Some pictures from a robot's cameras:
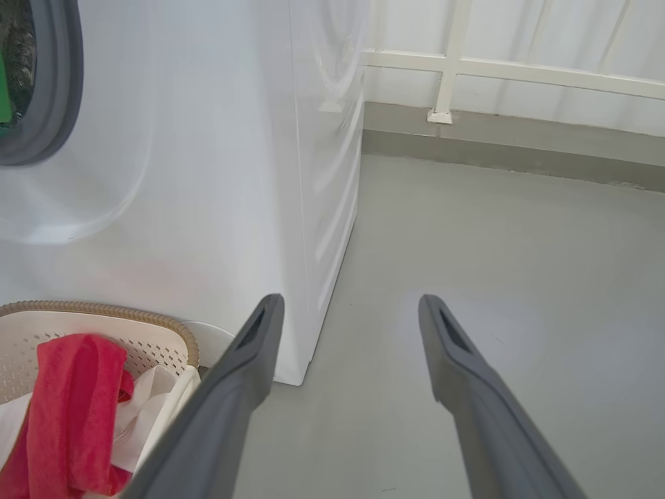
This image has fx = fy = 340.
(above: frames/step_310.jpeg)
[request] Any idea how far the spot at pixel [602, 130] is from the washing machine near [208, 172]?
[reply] They're about 1260 millimetres apart.
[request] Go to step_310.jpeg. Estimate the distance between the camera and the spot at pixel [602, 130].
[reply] Roughly 1044 millimetres from the viewpoint.
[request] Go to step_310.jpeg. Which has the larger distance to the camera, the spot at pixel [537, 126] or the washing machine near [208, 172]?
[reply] The spot at pixel [537, 126] is the farther one.
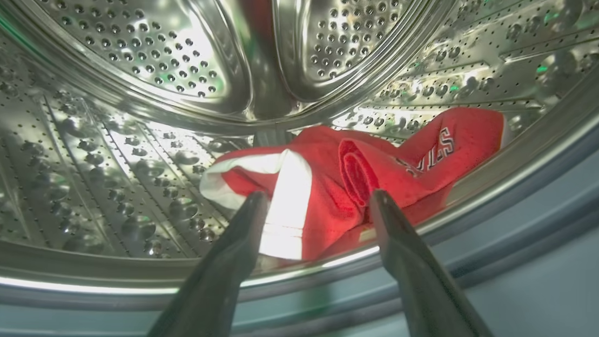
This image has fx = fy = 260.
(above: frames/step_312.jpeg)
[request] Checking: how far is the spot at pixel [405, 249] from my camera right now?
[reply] Approximately 71 millimetres.
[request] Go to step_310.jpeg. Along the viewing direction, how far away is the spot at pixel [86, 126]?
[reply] About 276 millimetres.
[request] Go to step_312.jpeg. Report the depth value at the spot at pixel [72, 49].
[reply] The depth is 304 millimetres.
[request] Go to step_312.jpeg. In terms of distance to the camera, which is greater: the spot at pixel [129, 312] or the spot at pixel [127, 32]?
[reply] The spot at pixel [127, 32] is deeper.
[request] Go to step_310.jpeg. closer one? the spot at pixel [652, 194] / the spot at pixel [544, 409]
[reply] The spot at pixel [544, 409], it seems.
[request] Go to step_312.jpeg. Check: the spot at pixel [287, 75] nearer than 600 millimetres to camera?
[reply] Yes
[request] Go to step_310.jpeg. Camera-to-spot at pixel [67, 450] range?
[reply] It's about 340 millimetres away.
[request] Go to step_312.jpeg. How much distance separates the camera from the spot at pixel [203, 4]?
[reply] Approximately 291 millimetres.
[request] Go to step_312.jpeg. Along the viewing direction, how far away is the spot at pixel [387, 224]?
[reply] The spot at pixel [387, 224] sits about 81 millimetres away.
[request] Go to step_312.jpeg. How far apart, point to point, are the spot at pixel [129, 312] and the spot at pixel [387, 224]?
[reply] Estimated: 123 millimetres.
